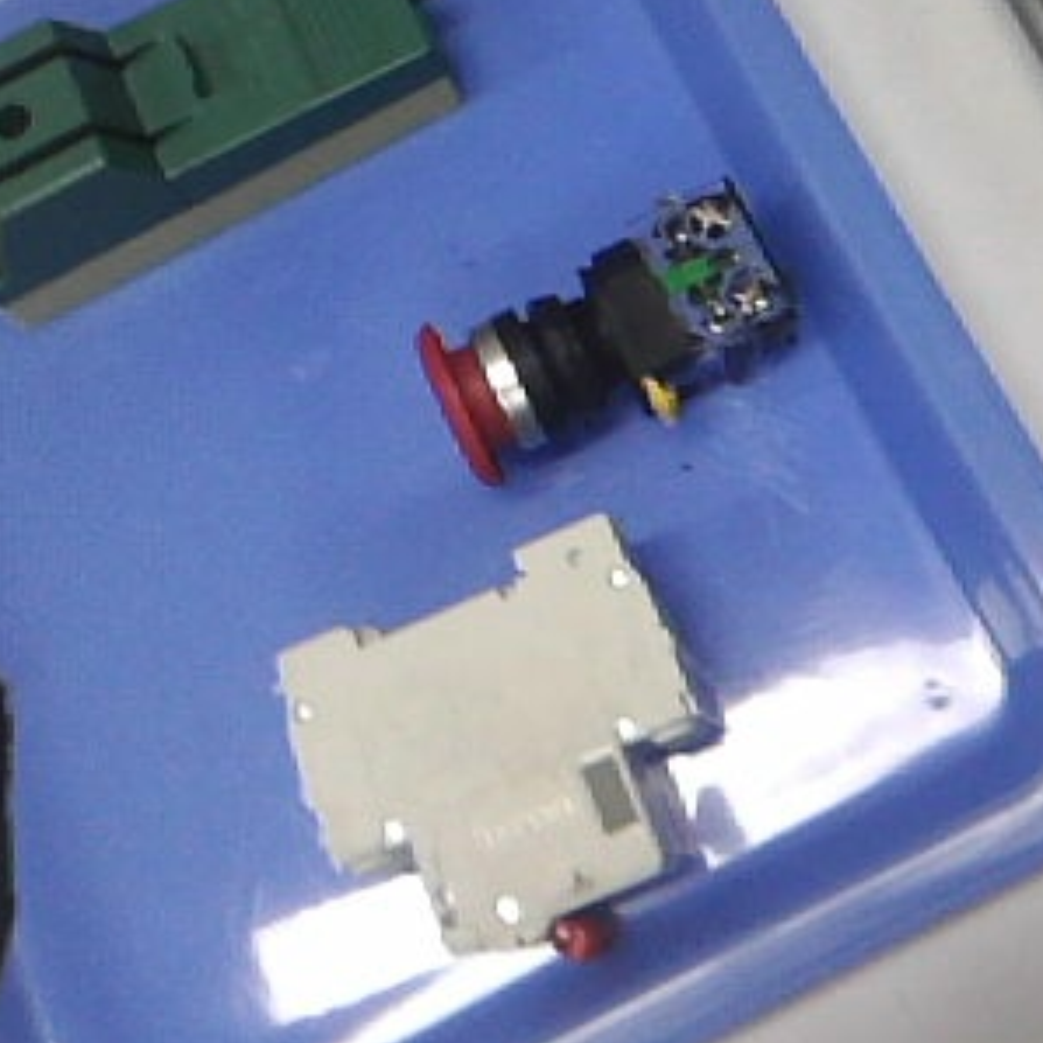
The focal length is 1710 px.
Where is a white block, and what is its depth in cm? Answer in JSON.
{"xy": [495, 782], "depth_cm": 32.2}
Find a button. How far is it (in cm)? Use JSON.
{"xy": [607, 330], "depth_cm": 35.5}
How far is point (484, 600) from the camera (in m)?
0.334
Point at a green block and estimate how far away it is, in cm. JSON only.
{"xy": [180, 127], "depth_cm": 38.3}
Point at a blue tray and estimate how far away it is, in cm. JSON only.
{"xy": [964, 446], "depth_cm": 33.6}
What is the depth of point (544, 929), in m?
0.314
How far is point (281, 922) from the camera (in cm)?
35.7
